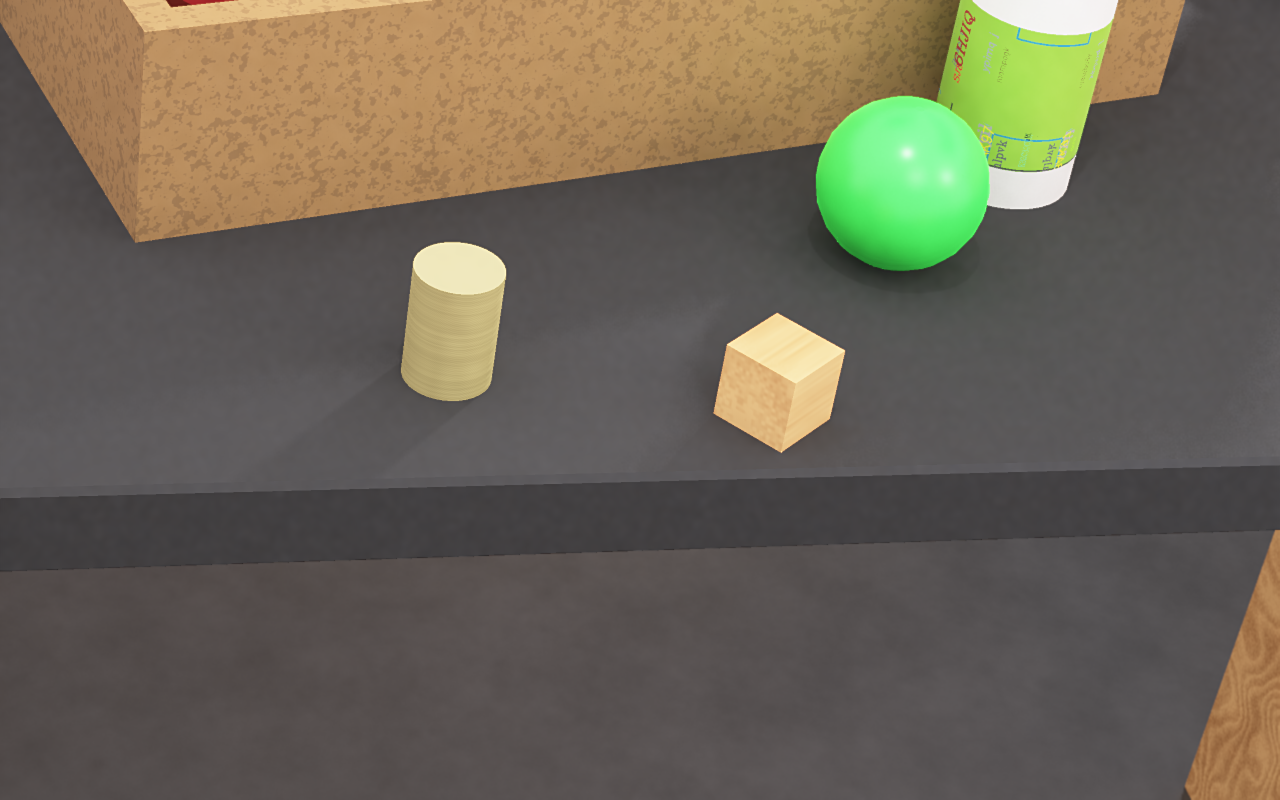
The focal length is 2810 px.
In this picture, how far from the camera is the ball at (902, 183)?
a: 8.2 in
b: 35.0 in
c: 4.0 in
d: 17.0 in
b
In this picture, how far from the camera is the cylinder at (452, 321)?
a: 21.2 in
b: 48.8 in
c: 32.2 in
c
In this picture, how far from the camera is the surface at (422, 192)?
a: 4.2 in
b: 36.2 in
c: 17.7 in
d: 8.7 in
b
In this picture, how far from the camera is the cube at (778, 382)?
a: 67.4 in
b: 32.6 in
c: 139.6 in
b
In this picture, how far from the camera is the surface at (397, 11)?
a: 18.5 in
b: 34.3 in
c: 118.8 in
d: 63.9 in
b
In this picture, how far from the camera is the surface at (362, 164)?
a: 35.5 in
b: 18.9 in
a
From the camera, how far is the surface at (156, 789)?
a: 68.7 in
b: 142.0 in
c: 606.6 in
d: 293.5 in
a
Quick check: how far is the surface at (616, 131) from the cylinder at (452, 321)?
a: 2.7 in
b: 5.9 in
b
